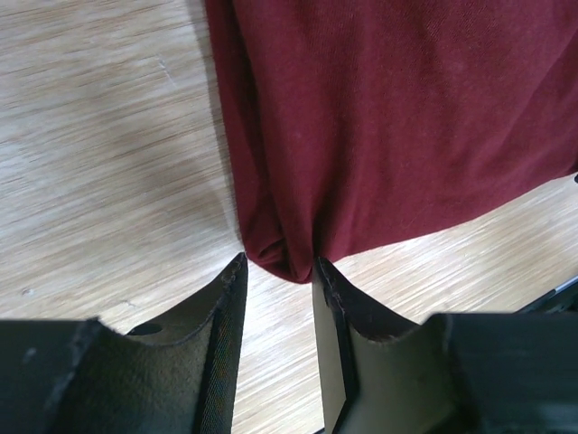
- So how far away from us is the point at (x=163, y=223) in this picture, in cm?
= 14.0
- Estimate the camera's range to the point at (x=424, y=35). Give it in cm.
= 13.6
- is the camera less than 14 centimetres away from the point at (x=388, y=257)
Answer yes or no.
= No
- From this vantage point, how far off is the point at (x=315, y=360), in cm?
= 24.8
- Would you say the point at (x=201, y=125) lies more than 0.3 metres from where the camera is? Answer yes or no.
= No
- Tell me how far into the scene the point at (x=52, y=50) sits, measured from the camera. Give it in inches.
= 3.8
